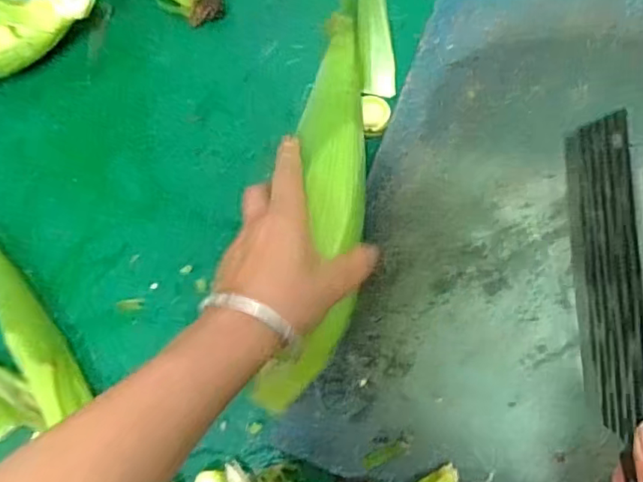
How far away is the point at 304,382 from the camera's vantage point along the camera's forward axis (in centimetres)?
37.5

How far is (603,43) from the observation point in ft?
1.275

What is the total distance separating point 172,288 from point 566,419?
332 millimetres

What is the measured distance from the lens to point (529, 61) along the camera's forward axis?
404 millimetres

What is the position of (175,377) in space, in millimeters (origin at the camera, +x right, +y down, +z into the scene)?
(-66, 64, 275)

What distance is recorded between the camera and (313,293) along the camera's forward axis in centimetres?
31.9

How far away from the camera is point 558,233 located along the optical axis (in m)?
0.386

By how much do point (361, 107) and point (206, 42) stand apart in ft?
0.545

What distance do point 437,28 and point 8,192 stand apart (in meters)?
0.400

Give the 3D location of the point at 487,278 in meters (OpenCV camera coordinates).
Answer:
(0.127, 0.029, 0.397)

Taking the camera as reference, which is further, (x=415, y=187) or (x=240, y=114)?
(x=240, y=114)

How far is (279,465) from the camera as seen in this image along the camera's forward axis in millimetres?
444

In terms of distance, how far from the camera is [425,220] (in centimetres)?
41.1

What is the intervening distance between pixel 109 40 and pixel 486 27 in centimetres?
33.2

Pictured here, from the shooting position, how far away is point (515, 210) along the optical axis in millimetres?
397

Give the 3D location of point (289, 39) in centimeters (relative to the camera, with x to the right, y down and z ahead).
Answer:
(-2.3, -17.1, 46.8)

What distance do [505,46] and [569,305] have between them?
21.0cm

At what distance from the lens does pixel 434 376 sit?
1.309 ft

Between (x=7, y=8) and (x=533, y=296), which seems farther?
(x=7, y=8)

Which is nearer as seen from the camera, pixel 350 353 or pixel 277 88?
pixel 350 353

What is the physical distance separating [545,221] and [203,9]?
0.336 m
